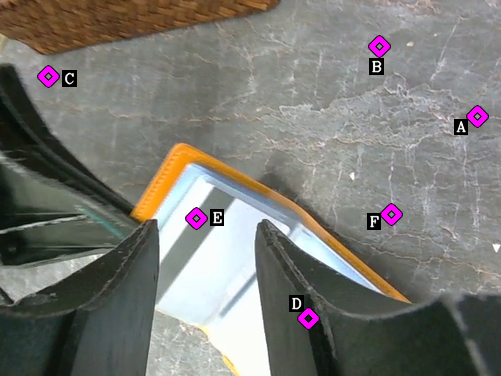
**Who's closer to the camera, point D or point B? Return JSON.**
{"result": "point D"}

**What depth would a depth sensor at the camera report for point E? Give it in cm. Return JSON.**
{"result_cm": 19.7}

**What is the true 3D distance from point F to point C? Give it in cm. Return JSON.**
{"result_cm": 32.4}

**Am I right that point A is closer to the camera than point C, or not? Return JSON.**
{"result": true}

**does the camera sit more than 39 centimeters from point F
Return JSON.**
{"result": false}

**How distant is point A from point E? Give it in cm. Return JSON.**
{"result_cm": 14.5}

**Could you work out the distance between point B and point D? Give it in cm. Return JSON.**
{"result_cm": 19.2}

